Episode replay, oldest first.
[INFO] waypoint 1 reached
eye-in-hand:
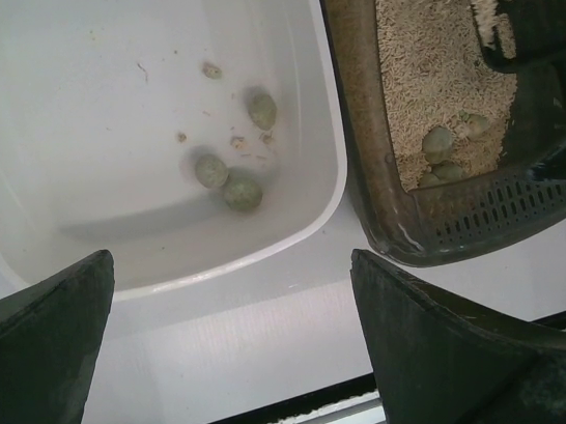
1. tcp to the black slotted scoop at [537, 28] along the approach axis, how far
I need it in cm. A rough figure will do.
32
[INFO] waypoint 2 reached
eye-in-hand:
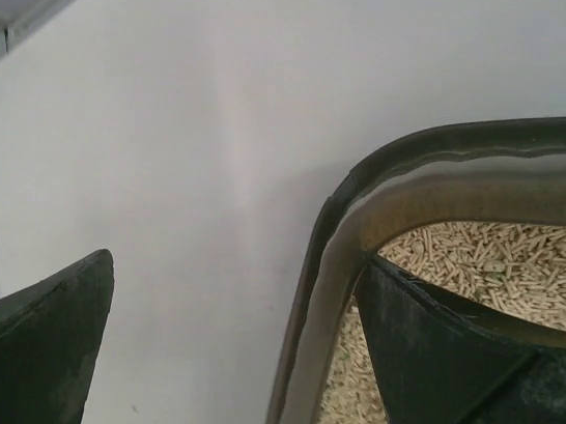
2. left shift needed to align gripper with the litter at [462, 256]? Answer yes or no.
no
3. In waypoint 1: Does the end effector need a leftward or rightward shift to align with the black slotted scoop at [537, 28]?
right
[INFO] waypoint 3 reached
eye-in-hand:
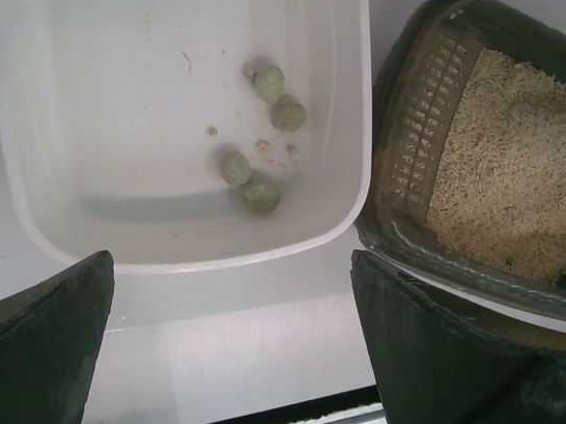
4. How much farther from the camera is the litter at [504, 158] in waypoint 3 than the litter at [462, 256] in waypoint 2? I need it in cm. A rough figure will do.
25
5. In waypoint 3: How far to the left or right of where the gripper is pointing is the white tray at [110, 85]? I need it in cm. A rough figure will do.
left: 11
